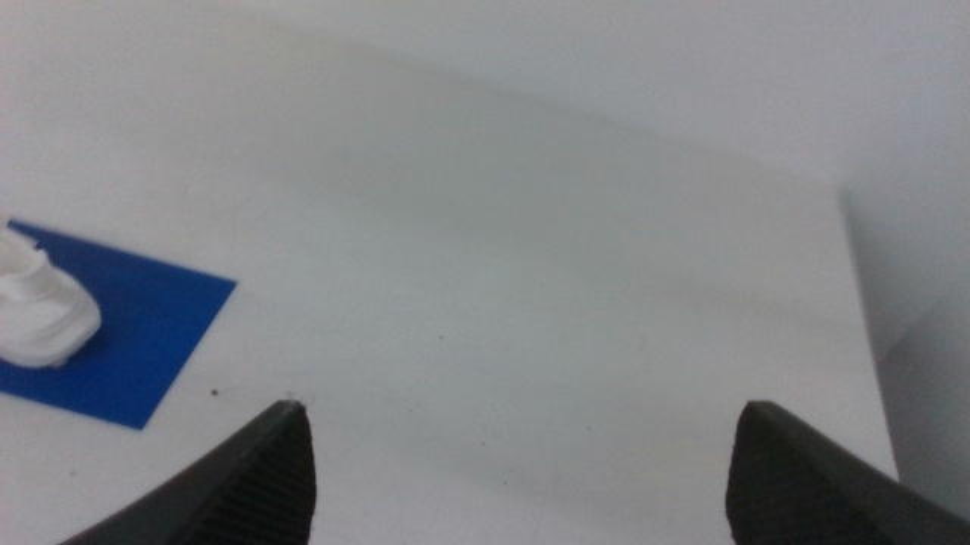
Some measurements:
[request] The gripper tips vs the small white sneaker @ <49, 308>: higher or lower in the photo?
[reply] lower
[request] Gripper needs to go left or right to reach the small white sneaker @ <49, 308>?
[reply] left
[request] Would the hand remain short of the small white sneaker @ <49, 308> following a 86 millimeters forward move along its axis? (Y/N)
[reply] Y
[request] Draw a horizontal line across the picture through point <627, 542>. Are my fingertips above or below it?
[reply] above
